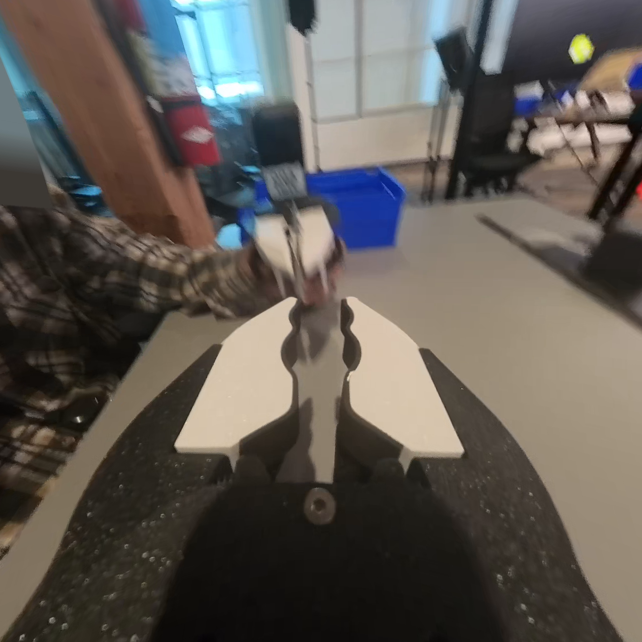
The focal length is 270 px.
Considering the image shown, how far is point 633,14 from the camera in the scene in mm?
2760

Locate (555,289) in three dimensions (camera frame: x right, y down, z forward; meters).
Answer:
(0.316, -0.043, 0.363)

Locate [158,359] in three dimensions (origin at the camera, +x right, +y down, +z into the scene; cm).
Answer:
(-20.0, 4.7, 33.2)

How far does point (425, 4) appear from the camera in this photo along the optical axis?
3.578 meters

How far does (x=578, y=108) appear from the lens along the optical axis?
1878mm

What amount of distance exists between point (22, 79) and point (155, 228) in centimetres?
412.2

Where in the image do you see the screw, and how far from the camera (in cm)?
(320, 506), 5.2 cm

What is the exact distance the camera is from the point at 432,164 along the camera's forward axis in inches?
118.17

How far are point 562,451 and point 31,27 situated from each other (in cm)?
98.6

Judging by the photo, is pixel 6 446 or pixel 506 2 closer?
pixel 6 446

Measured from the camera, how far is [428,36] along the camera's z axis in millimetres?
3773

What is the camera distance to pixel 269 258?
198 millimetres

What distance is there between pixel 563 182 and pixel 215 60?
4.670 metres

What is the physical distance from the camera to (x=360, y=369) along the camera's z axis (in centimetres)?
8.5

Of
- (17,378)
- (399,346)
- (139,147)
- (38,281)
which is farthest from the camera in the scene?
(139,147)

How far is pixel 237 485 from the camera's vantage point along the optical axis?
0.052m

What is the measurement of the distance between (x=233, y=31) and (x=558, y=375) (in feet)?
16.909
